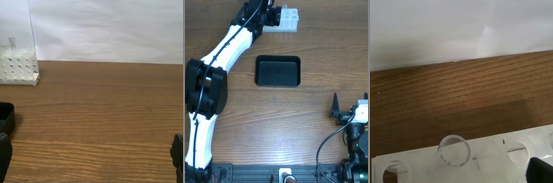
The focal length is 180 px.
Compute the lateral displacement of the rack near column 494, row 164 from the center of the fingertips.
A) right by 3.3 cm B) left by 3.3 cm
A) right by 3.3 cm
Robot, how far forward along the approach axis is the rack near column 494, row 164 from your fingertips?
2.4 cm
